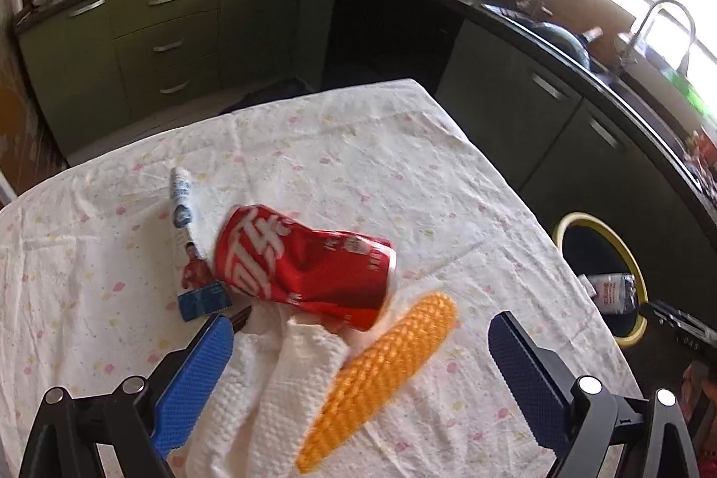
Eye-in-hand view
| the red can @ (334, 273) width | 45 mm. |
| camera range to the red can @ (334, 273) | 183 mm. |
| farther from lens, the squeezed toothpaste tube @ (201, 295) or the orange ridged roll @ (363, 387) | The squeezed toothpaste tube. |
